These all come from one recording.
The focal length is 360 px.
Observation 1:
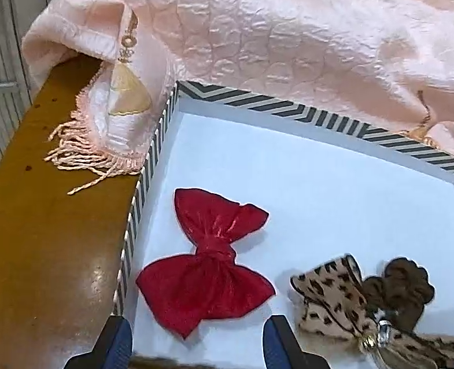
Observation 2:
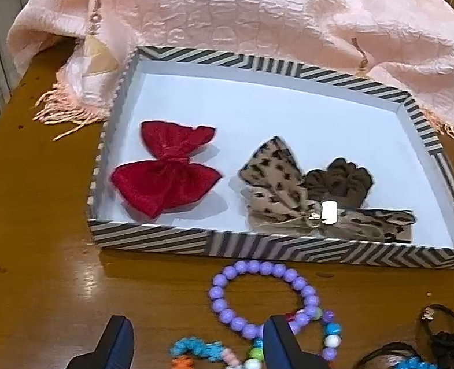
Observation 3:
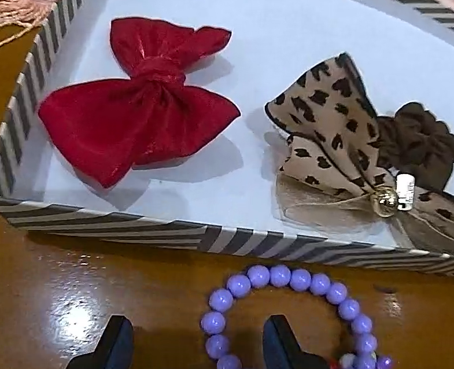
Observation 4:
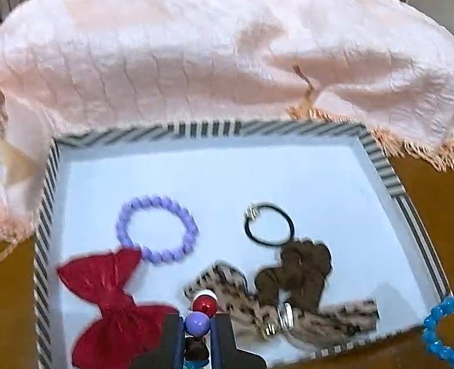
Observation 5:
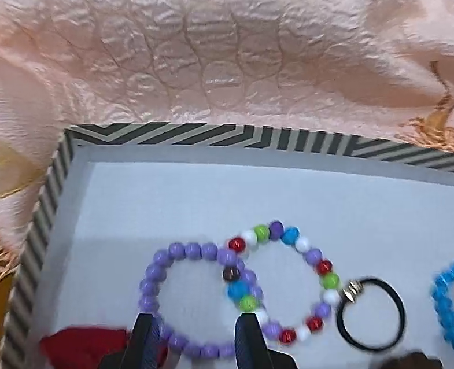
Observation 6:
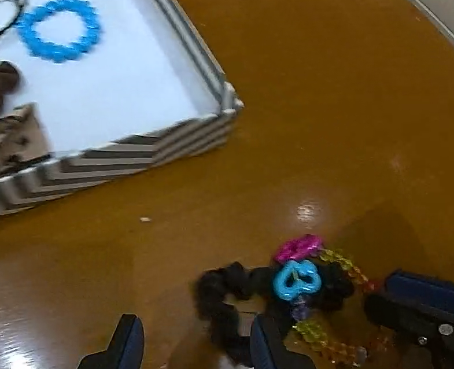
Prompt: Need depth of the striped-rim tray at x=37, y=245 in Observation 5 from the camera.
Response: 16.9 cm

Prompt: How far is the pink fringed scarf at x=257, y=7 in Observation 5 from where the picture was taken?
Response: 19.2 cm

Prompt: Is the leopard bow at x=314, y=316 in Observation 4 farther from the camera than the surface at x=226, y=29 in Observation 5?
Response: yes

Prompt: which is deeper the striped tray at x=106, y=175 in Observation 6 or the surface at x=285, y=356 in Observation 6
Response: the striped tray at x=106, y=175 in Observation 6

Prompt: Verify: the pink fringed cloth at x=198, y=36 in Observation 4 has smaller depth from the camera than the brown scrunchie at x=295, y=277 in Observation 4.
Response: no

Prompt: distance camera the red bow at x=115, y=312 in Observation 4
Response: 22.7 cm

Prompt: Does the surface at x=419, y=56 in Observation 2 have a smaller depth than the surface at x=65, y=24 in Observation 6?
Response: no

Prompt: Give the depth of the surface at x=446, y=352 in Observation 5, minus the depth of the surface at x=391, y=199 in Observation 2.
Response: -14.7 cm

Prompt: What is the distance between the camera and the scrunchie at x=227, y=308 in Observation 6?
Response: 15.1 cm

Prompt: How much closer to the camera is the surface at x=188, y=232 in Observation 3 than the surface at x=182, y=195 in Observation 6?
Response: 6.3 cm

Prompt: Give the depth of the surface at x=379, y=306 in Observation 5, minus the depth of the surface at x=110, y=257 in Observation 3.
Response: 4.9 cm

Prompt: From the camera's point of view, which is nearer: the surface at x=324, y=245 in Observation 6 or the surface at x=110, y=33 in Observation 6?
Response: the surface at x=324, y=245 in Observation 6

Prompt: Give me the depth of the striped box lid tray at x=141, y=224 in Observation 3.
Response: 11.3 cm

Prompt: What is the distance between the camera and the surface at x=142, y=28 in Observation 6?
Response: 22.8 cm

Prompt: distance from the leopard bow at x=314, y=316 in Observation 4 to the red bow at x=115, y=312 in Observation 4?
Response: 14.1 cm

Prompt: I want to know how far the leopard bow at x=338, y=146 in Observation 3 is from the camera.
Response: 14.4 cm

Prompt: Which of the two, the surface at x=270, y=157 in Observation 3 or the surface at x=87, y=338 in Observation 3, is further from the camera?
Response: the surface at x=270, y=157 in Observation 3

